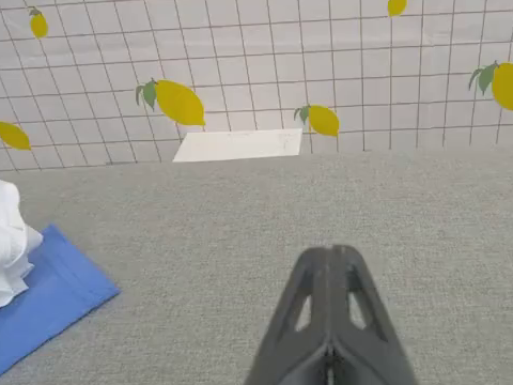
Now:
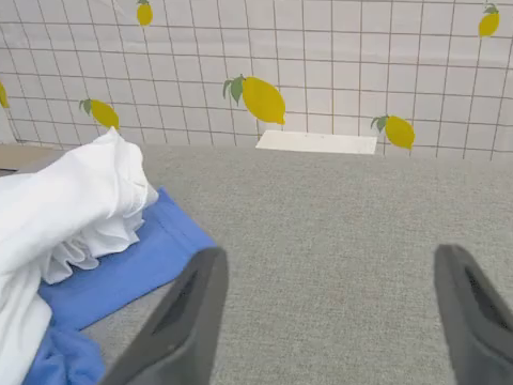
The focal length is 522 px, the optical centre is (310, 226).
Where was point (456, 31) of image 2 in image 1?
[366, 13]
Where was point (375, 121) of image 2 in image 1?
[298, 112]
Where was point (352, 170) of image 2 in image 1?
[259, 178]
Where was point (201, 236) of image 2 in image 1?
[94, 275]
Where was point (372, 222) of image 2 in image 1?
[278, 235]
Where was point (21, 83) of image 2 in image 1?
out of view
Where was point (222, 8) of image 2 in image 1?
[122, 11]
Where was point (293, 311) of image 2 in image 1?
[195, 347]
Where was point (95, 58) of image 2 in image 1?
out of view
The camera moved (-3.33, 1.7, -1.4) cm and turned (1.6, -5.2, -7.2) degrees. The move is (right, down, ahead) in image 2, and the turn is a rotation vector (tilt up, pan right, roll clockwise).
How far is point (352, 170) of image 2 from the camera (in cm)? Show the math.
Match in image 1: (259, 178)
Lens distortion: small
Corrected for the turn = (259, 178) rotated by (-1.6, 5.2, 7.2) degrees = (312, 190)
Shift in x = 312 - 352 = -40 px
Pixels from centre = 312 - 310 = 2 px
Depth = (focal length * move right - pixels from centre * move ahead) / shift = (522 * (-3.33) - 2 * (-1.4)) / (-40) = (-1738.26 - (-2.8)) / (-40) = -1735.46 / (-40) = 43.4 cm
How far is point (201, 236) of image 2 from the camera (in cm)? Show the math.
Match in image 1: (94, 275)
Lens distortion: small
Corrected for the turn = (94, 275) rotated by (-1.6, 5.2, 7.2) degrees = (142, 264)
Shift in x = 142 - 201 = -59 px
Pixels from centre = 142 - 310 = -168 px
Depth = (focal length * move right - pixels from centre * move ahead) / shift = (522 * (-3.33) - (-168) * (-1.4)) / (-59) = (-1738.26 - 235.2) / (-59) = -1973.46 / (-59) = 33.4 cm
